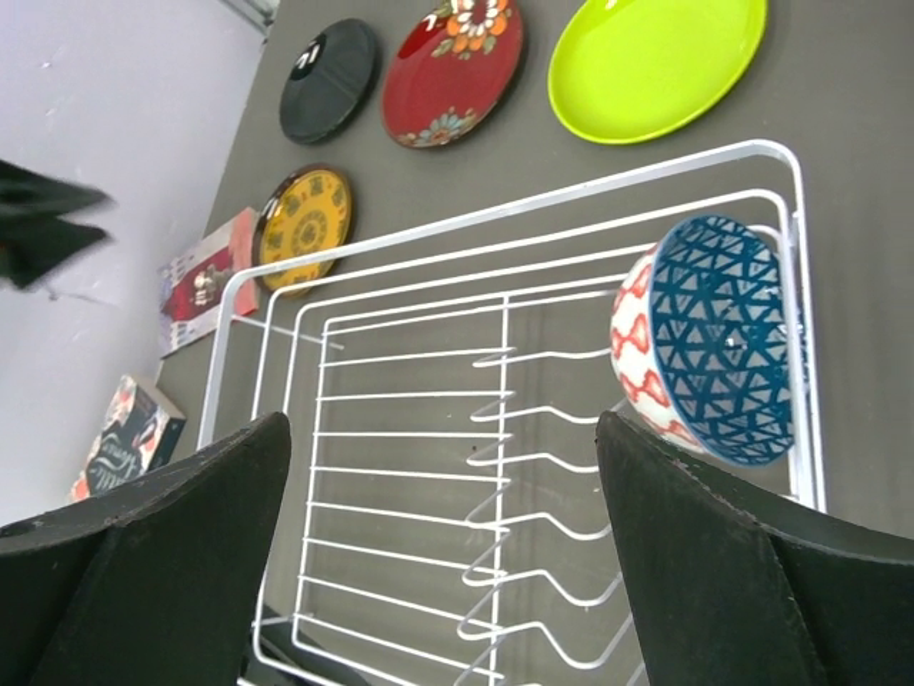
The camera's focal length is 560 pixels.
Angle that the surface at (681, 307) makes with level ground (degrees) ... 54
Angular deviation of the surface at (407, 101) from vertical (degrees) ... 77
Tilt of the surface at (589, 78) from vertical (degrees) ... 86
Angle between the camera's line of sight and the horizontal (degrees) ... 52
